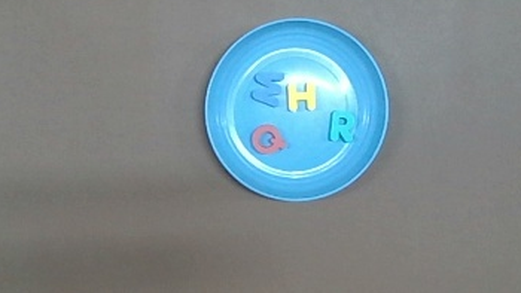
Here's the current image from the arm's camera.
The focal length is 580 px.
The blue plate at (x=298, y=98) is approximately 20 cm in width.
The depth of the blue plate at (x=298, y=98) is 64 cm.
